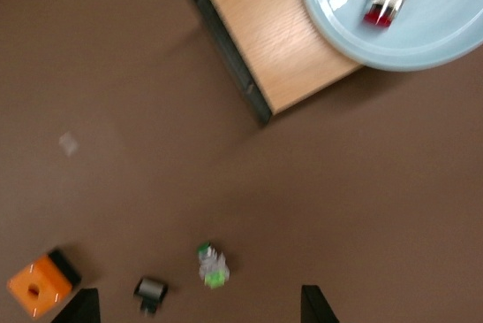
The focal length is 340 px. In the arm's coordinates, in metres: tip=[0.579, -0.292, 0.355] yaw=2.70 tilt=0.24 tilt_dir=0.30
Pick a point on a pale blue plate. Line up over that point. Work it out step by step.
Pale blue plate: at (452, 14)
Going straight down, the gripper lands at: (261, 145)
Gap right in the picture ~ 0.176 m
Gap up in the picture ~ 0.150 m
Picture right, in the arm's axes = (cos(yaw), sin(yaw)) = (cos(2.70), sin(2.70)) = (-0.904, 0.427)
Picture up, in the arm's axes = (-sin(yaw), cos(yaw)) = (-0.427, -0.904)
Move = gap right * picture right + gap up * picture up = 0.176 * (-0.904, 0.427) + 0.150 * (-0.427, -0.904) = (-0.223, -0.060) m
New position = tip + move = (0.579, -0.292) + (-0.223, -0.060) = (0.356, -0.352) m
Length of the move = sqrt((-0.223)**2 + (-0.060)**2) = 0.231 m
Lined up already (within 0.02 m)? 0.231 >= 0.02, so no
